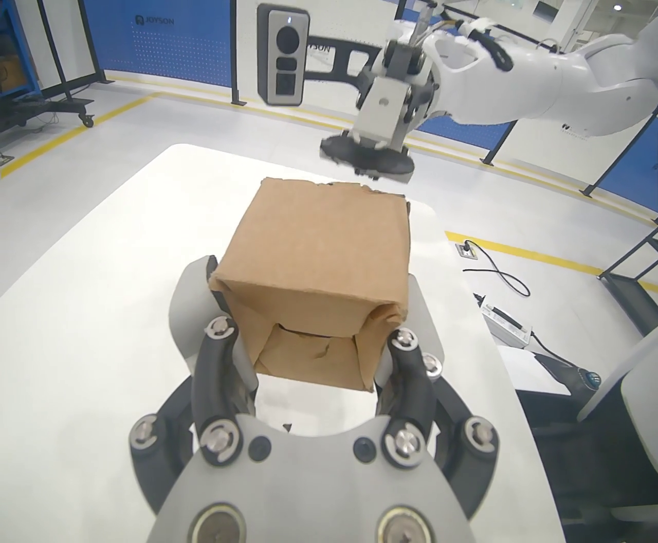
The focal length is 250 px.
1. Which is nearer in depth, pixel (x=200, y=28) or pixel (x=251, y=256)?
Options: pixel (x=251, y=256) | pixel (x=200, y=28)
pixel (x=251, y=256)
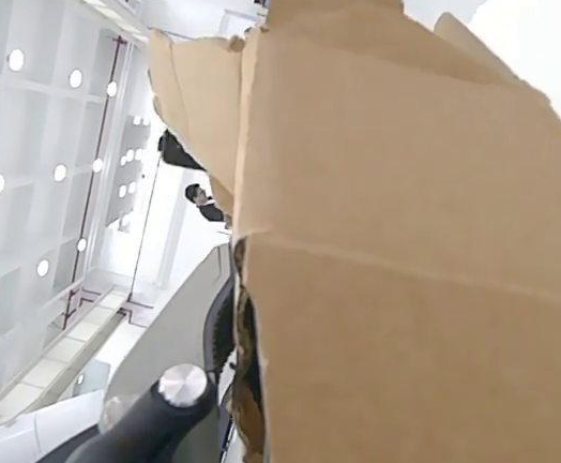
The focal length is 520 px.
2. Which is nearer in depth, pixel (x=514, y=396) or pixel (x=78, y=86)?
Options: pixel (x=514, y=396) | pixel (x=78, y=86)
pixel (x=514, y=396)
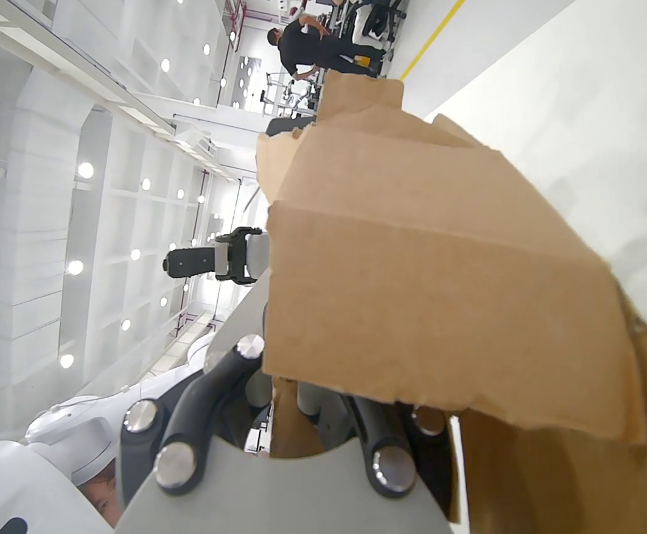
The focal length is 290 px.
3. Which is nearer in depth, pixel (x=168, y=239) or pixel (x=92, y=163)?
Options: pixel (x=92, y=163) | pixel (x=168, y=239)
pixel (x=92, y=163)
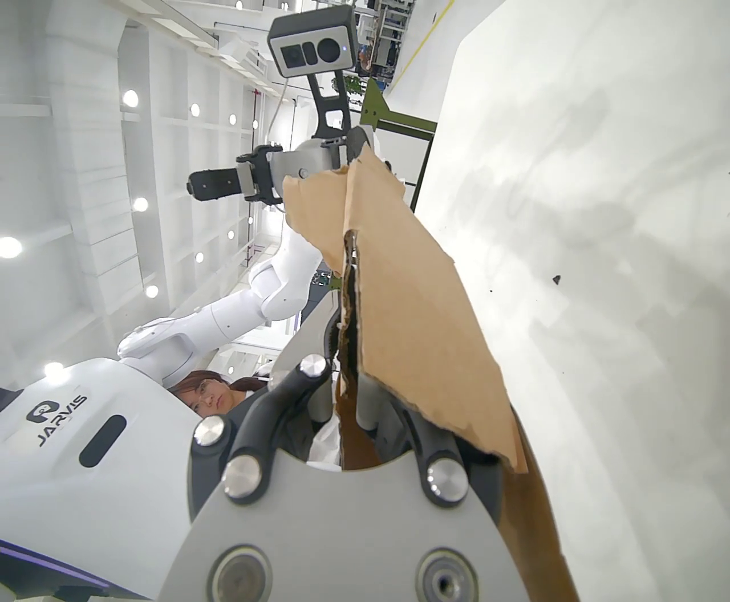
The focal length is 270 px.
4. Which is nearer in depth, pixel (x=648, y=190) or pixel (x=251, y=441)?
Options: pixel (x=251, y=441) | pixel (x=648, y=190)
pixel (x=251, y=441)
